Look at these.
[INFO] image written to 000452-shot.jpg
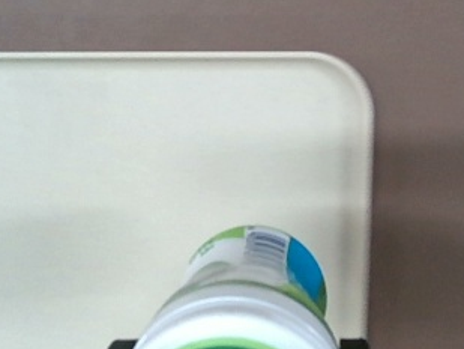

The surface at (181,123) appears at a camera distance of 32.7 centimetres.
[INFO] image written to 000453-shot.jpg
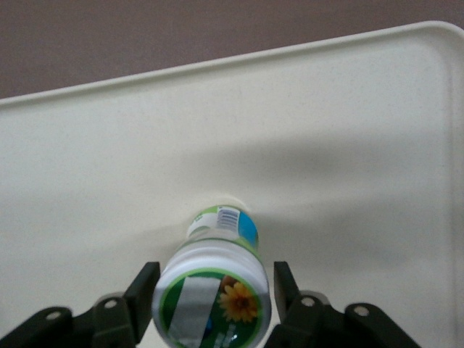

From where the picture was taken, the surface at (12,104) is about 18.7 centimetres away.
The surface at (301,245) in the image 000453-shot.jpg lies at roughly 20.5 centimetres from the camera.
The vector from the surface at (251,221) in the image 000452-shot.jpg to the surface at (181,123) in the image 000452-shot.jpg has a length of 6.9 centimetres.
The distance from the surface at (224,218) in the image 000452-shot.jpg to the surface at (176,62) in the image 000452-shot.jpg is 9.2 centimetres.
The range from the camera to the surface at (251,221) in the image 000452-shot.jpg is 33.4 centimetres.
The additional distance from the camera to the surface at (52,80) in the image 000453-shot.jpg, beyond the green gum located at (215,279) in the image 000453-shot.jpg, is 6.9 centimetres.
